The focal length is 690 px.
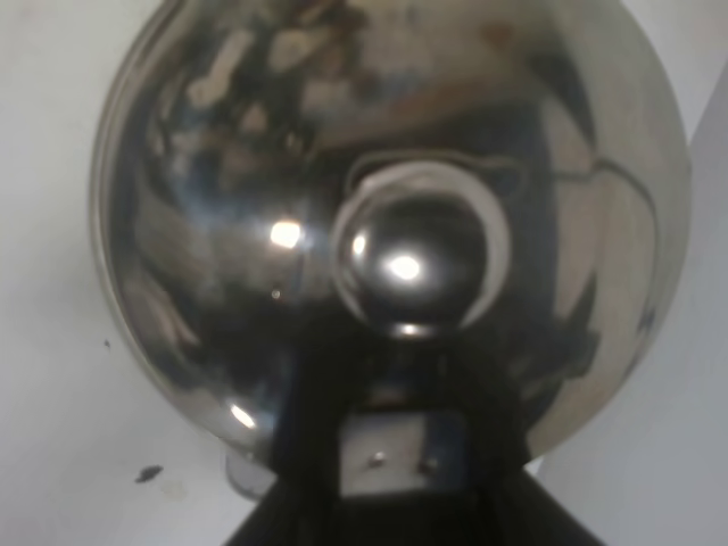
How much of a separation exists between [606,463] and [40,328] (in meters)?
0.376

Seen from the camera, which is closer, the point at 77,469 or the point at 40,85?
the point at 40,85

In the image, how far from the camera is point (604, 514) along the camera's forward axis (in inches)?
18.73

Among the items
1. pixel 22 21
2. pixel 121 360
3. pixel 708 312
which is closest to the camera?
pixel 22 21

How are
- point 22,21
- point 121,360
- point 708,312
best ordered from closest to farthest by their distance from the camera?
point 22,21 → point 121,360 → point 708,312

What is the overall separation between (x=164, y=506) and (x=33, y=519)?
0.175 ft

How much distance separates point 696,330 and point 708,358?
1.7 cm

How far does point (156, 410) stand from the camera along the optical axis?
0.906ft

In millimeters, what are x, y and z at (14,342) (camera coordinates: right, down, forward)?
(-112, 22, 222)

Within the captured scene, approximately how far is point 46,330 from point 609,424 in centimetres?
36.1

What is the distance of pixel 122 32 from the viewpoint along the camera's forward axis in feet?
0.609

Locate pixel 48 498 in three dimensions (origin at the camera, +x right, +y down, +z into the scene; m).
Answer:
(-0.124, 0.088, 0.272)

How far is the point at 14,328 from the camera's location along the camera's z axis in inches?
8.63

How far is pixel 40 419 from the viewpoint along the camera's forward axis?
0.811ft

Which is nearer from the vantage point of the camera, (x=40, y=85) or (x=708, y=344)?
(x=40, y=85)

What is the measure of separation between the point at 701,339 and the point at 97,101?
34.8 cm

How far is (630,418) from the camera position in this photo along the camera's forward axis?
17.61 inches

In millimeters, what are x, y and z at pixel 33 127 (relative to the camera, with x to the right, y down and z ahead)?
(-89, -39, 187)

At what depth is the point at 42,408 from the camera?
245mm

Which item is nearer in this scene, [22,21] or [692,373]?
[22,21]

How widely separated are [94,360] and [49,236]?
0.185ft

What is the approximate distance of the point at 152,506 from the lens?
304 mm

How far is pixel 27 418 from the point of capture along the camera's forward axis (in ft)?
0.799
